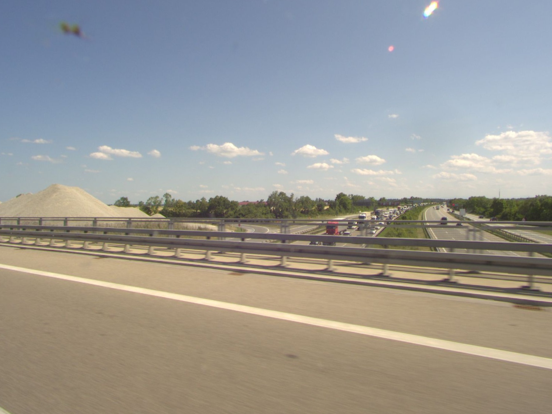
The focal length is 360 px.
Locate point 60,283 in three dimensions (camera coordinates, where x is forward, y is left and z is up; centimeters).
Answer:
(772, 466, -160)

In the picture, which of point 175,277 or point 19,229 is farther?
point 19,229

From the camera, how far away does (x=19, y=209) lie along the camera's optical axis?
247ft

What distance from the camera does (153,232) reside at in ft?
40.0

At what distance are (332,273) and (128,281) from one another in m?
4.64

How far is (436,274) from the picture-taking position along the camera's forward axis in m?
8.13

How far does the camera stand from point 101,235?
13.4 metres

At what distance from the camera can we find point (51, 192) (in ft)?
255

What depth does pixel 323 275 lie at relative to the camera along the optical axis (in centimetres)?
830

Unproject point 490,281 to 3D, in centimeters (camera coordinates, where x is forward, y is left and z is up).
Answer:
(750, -439, -146)

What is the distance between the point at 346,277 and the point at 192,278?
3548mm

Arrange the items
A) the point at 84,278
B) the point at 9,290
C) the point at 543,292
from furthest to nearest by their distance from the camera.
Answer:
1. the point at 84,278
2. the point at 9,290
3. the point at 543,292

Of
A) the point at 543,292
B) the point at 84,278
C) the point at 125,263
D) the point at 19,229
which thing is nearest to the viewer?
the point at 543,292

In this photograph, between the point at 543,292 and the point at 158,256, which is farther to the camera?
the point at 158,256

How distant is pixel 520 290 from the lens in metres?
6.80

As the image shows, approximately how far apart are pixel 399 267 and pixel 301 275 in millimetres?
2509

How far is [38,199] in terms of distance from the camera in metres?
75.7

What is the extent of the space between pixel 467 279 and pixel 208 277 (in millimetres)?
5659

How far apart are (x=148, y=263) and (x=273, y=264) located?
156 inches

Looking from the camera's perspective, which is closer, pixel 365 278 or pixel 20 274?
pixel 365 278

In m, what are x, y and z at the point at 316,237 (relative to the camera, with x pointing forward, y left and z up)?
(8.98, -1.00, -0.73)

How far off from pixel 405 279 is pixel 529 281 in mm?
2289

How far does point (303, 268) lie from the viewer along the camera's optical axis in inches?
365
